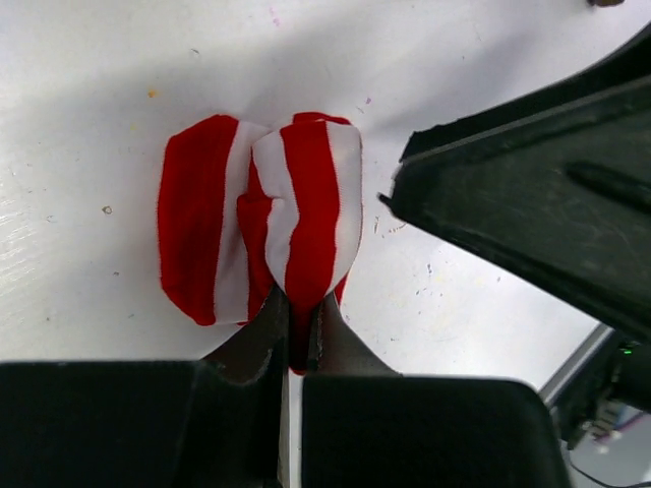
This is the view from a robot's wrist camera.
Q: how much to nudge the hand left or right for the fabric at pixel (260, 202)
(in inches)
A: left 0.6 inches
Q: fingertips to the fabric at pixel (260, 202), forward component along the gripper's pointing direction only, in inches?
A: 0.6 inches
